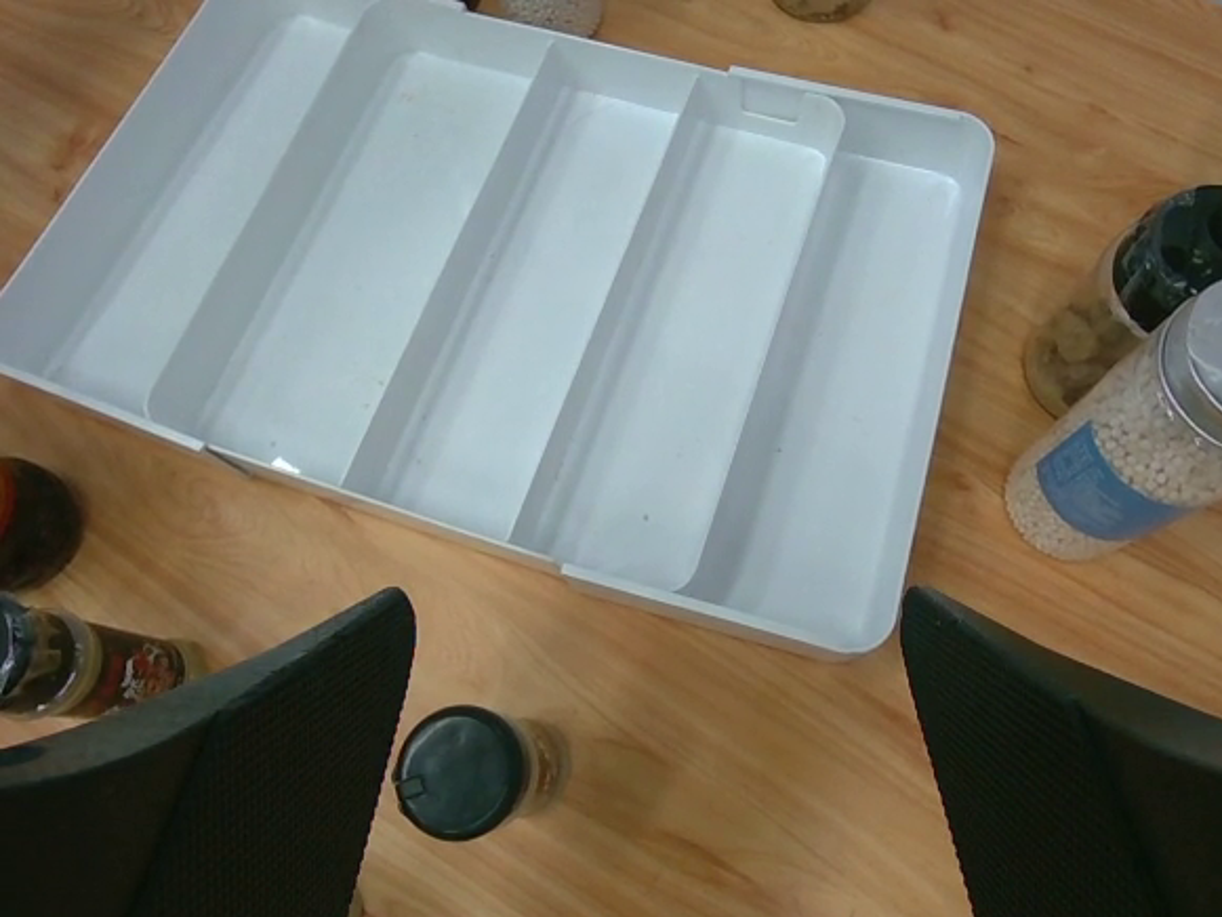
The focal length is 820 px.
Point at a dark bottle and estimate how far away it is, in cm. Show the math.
Position in the image: (38, 510)
Endpoints: (42, 470), (42, 583)
Span in pixels = 583 - 470 = 113 px
True span ≈ 5.4 cm
Distance from the camera = focal length × true span / span in pixels = 820 × 5.4 / 113 = 39.2 cm
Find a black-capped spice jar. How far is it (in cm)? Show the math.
Position in the image: (478, 768)
Endpoints: (463, 840), (495, 714)
Span in pixels = √((495 - 463)² + (840 - 714)²) = 130 px
True span ≈ 3.9 cm
Distance from the camera = focal length × true span / span in pixels = 820 × 3.9 / 130 = 24.6 cm
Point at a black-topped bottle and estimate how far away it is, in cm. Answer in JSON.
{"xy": [1212, 232], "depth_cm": 28.0}
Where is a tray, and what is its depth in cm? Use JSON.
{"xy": [600, 314], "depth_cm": 39.7}
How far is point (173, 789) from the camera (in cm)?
7.7
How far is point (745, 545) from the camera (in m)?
0.374
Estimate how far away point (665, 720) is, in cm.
35.6
